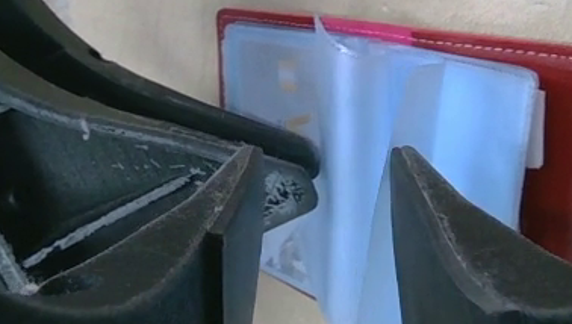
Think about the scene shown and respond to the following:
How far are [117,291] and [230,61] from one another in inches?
7.12

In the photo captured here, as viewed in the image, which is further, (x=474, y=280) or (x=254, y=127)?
(x=254, y=127)

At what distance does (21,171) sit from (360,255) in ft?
0.341

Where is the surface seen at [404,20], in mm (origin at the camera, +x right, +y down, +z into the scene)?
(35, -42, 189)

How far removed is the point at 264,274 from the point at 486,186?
0.134 metres

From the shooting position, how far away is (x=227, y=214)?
0.103 meters

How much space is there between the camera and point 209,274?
0.086m

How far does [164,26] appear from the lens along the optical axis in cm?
29.8

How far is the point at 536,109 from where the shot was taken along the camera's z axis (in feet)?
0.507

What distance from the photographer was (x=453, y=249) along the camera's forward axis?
0.087 m

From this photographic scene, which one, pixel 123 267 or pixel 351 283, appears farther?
pixel 351 283

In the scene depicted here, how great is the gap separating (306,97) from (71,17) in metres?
0.216

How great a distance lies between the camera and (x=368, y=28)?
0.198 metres

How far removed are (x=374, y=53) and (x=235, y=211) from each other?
0.103 m

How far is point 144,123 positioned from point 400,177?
8.4 centimetres

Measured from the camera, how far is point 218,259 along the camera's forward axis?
90 millimetres

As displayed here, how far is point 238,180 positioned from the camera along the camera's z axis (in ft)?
0.391

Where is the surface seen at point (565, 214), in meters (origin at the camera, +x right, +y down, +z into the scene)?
(0.068, 0.013, 0.158)

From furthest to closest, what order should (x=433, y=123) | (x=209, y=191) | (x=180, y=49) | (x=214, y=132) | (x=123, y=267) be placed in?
(x=180, y=49) → (x=214, y=132) → (x=433, y=123) → (x=209, y=191) → (x=123, y=267)

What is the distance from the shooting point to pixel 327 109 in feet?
0.688

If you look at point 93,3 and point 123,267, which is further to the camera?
point 93,3

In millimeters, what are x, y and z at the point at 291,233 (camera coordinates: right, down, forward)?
(2, 25, 241)

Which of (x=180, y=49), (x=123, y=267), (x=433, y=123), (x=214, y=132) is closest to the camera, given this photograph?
(x=123, y=267)
